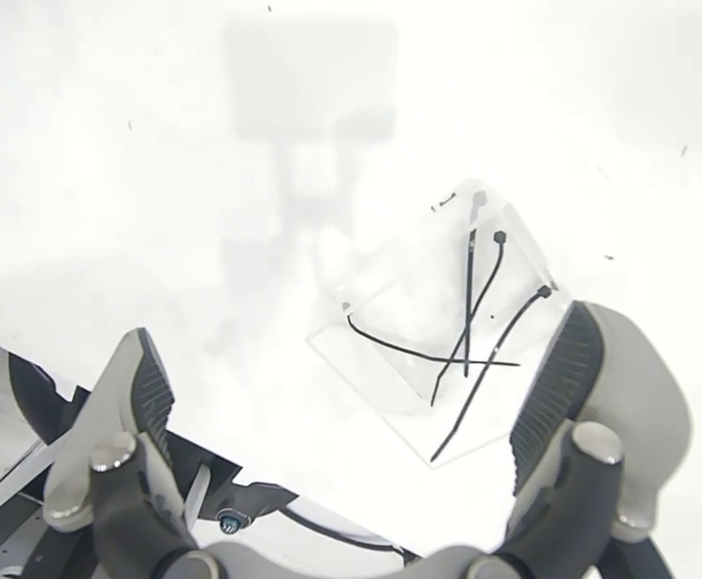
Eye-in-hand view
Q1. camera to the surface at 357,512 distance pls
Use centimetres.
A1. 26.9

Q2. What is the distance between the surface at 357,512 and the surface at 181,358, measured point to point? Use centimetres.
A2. 15.7

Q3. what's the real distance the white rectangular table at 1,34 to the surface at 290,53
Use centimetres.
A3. 11.7

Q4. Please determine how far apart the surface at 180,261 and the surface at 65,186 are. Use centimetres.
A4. 6.0

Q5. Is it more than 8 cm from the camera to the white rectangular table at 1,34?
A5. Yep.

